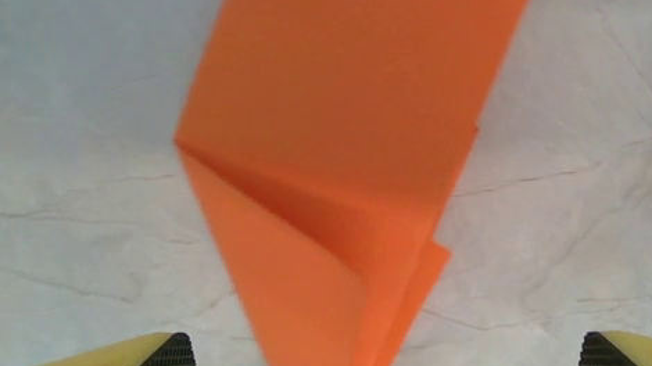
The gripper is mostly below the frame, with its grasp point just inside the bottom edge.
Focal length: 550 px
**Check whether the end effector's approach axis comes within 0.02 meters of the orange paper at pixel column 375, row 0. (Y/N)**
N

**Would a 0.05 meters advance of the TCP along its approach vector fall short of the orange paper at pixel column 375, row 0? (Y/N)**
Y

